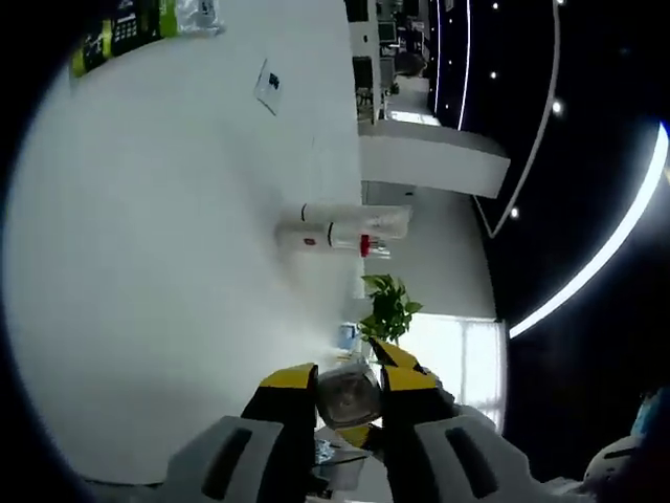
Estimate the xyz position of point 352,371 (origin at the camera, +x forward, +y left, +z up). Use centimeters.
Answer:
(9.0, -0.3, -4.7)

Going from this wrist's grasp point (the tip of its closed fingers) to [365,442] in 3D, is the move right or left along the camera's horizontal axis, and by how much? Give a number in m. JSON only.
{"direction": "right", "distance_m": 0.020}

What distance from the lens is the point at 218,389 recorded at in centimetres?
18.8

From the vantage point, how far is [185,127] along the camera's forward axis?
0.386 ft

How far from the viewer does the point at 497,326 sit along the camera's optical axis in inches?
90.79

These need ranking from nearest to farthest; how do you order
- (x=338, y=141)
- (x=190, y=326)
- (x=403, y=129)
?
(x=190, y=326), (x=338, y=141), (x=403, y=129)

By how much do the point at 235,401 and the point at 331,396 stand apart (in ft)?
0.718

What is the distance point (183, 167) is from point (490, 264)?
11.334 feet

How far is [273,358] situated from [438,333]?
2.469 meters

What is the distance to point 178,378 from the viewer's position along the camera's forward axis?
0.134m

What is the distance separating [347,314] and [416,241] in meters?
2.218

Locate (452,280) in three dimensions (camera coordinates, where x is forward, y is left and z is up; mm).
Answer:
(2662, -1417, -193)

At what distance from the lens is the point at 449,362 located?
7.144 ft

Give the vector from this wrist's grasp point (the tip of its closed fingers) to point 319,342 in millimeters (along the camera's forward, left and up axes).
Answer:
(495, 71, -173)

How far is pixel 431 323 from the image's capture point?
2.444 meters

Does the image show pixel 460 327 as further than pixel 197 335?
Yes

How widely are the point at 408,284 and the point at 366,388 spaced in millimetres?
2726

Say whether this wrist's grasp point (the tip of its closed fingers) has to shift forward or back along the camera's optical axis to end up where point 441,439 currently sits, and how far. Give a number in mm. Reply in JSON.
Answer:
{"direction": "back", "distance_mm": 79}

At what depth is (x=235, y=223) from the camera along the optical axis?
8.42 inches

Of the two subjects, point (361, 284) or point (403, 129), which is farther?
point (403, 129)

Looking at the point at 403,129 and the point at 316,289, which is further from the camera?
the point at 403,129

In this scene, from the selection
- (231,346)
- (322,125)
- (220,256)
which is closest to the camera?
(220,256)

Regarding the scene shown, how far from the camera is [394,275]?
2764mm

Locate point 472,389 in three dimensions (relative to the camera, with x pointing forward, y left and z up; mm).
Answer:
(1956, -1481, -1431)

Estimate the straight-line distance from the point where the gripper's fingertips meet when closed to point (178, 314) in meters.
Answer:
0.138

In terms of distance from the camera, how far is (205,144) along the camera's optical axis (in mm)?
146

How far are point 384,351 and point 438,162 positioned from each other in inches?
110.08
